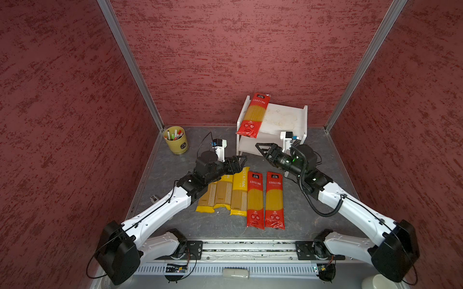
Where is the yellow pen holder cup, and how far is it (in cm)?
(175, 135), 102.7 cm
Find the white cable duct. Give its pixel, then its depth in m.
(186, 271), 0.711 m
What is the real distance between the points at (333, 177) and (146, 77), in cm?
120.0
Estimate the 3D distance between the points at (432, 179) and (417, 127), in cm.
19.1
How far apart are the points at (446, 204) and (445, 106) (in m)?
0.318
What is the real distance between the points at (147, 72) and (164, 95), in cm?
15.8
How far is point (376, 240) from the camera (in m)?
0.429
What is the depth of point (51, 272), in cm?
52.9
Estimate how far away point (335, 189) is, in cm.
52.9
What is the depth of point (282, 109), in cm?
85.3
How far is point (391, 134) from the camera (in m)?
0.760
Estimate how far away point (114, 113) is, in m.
0.797
